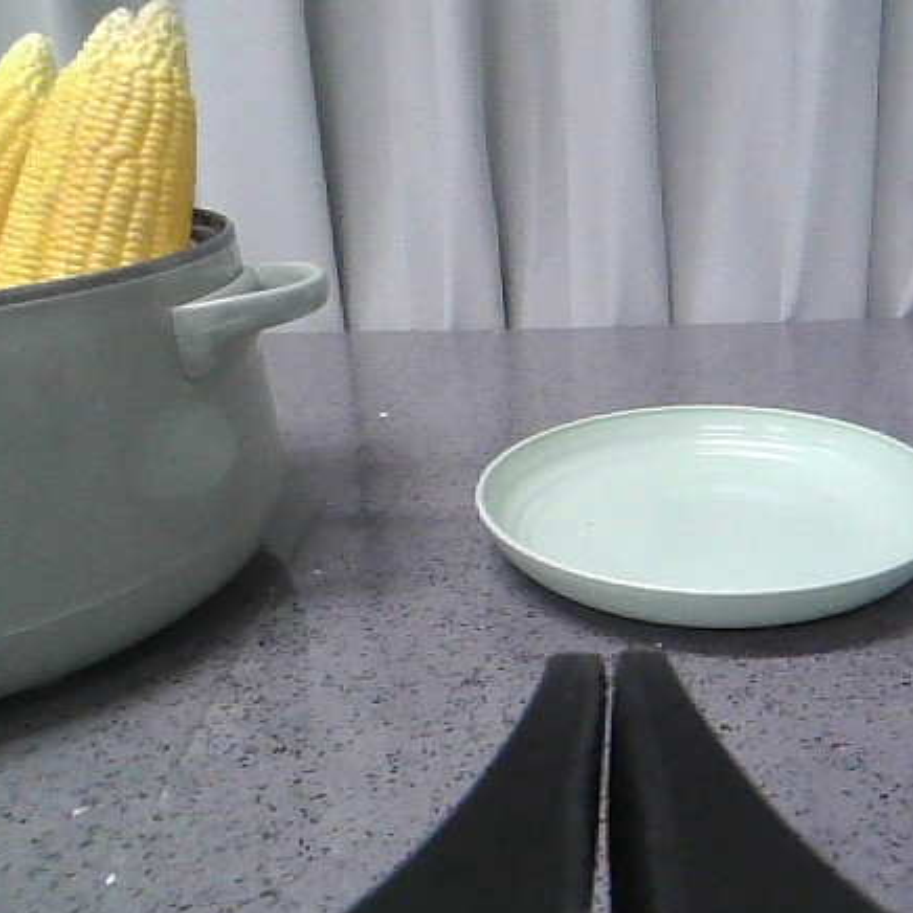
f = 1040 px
The green plate has a depth from the camera of 18.2 inches.
To be in line with the green plate, the fingertips should slide 1.5 inches right.
